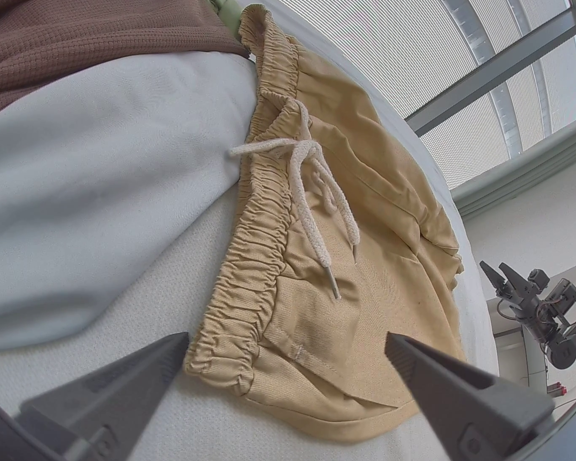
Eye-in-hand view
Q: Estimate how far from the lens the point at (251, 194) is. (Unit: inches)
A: 4.7
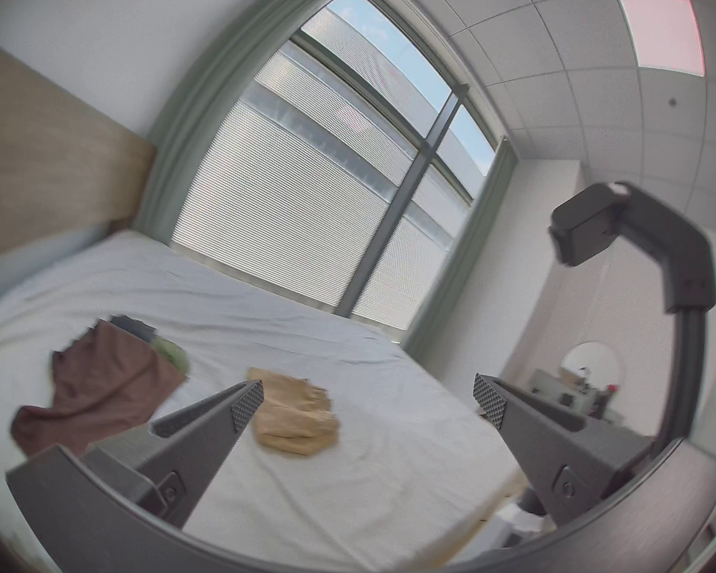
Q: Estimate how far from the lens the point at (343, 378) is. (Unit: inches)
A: 35.7
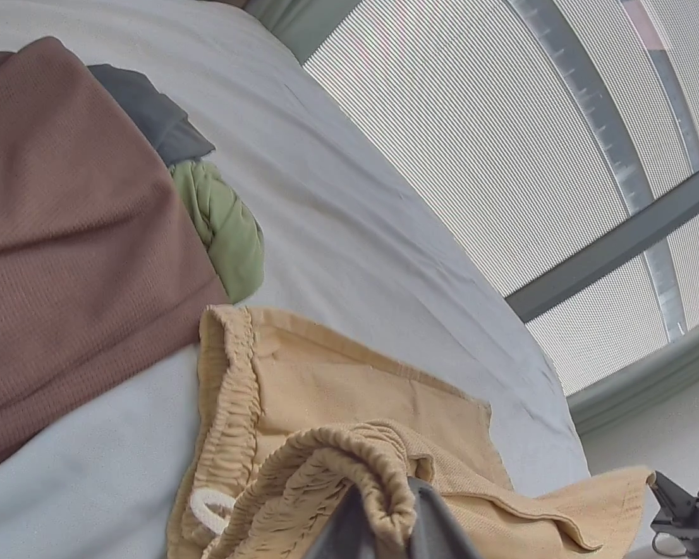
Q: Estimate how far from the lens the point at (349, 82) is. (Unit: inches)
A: 42.1
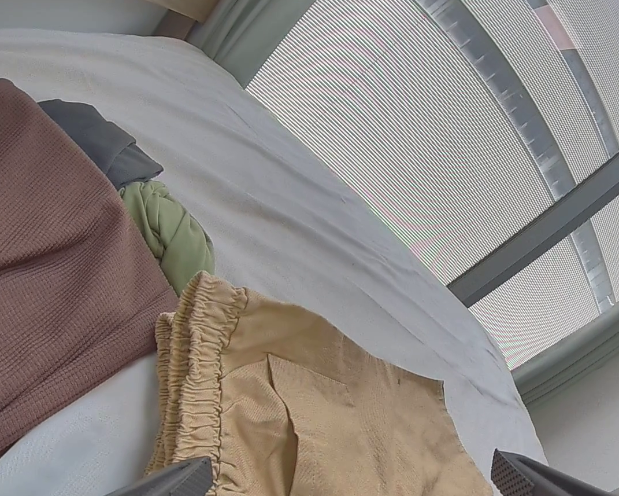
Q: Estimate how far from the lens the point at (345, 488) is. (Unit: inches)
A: 7.0
